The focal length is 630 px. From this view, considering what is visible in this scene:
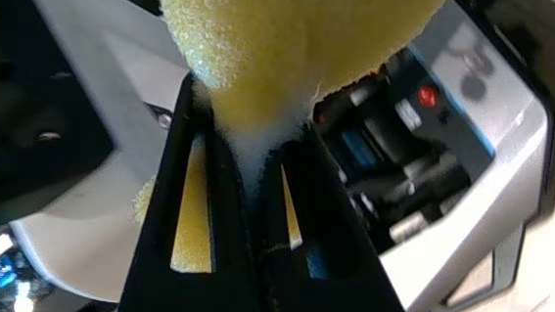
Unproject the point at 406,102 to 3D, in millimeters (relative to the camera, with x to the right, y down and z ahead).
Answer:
(192, -85, 1013)

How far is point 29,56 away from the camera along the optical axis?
22.4 centimetres

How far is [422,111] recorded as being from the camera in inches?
39.40

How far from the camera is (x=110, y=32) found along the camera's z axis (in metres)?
0.300

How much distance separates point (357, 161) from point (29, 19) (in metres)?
0.865

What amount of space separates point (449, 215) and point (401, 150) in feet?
0.424

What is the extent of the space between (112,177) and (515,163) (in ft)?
2.647

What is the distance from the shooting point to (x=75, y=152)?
0.215 m

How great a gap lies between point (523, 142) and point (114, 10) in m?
0.731

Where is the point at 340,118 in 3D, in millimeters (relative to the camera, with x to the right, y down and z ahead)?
(98, -64, 1079)

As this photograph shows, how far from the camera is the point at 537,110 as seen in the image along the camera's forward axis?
90.6 centimetres

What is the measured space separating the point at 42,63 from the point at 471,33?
802 mm

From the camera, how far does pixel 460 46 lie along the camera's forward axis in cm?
94.4

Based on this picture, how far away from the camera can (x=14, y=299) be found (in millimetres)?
464

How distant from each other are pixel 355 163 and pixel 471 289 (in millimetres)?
260

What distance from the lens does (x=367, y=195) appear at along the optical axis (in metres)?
1.071

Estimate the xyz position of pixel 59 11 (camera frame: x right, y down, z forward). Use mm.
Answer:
(-91, -61, 251)

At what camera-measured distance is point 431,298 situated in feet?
3.484
